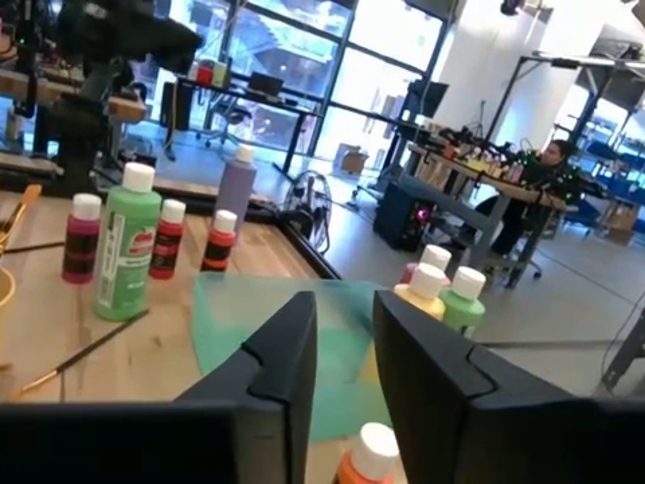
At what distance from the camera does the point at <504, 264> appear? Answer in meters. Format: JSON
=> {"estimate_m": 3.537}
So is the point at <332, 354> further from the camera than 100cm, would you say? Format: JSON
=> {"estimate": false}
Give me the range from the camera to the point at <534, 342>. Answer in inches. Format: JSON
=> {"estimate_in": 111.6}
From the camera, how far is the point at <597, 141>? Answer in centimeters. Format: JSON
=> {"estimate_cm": 517.6}
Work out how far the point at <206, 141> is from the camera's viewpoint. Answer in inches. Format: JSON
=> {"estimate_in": 192.8}
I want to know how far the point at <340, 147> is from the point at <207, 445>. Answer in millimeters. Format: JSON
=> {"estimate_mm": 5539}
